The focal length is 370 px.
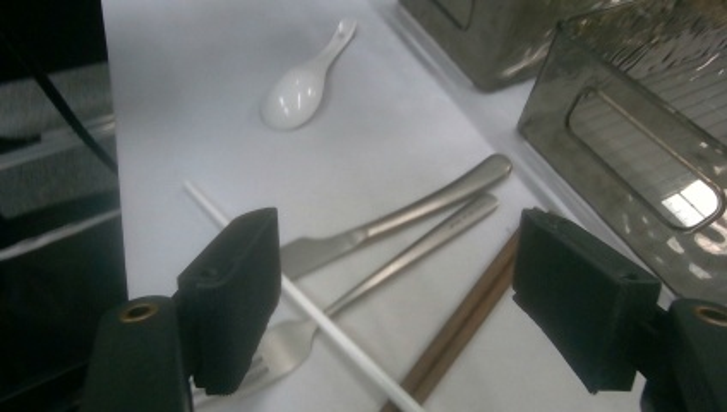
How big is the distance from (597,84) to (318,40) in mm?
223

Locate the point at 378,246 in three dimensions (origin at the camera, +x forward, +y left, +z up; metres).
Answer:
(0.209, -0.008, -0.022)

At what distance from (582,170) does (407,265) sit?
0.117 metres

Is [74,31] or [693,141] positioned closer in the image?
[693,141]

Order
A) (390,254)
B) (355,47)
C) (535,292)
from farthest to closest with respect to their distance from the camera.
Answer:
(355,47) → (390,254) → (535,292)

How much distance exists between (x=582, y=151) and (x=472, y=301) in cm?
10.8

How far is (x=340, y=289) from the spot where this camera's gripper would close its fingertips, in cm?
9.4

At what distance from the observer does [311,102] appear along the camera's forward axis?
0.892 ft

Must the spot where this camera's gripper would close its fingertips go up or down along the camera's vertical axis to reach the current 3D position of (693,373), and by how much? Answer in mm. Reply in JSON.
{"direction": "down", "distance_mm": 17}

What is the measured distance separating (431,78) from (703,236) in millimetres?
197

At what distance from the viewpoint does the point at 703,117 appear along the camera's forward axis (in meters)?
0.261

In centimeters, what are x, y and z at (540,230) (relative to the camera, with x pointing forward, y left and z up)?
(8.7, -4.2, -0.6)

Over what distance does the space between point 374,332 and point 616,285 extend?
0.438 feet

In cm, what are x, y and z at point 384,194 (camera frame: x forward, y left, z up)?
(23.1, -1.4, 0.7)

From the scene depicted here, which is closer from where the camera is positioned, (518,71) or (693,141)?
(693,141)

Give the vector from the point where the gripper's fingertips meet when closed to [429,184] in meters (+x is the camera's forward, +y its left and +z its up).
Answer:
(0.123, -0.033, 0.020)

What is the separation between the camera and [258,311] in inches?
3.18

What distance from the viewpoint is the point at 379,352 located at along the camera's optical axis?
0.179 m

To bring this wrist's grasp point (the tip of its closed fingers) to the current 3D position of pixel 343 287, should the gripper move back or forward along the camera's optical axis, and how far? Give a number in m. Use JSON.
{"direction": "forward", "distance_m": 0.084}

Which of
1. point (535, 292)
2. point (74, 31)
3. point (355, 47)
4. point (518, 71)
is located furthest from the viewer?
point (74, 31)

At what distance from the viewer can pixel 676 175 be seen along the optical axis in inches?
9.11

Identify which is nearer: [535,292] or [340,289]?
[535,292]

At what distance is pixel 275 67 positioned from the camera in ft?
0.991

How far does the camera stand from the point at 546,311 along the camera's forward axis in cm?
8.6

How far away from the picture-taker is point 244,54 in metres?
0.313

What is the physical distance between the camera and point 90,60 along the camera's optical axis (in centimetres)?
87.8

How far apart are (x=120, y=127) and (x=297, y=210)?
0.506ft
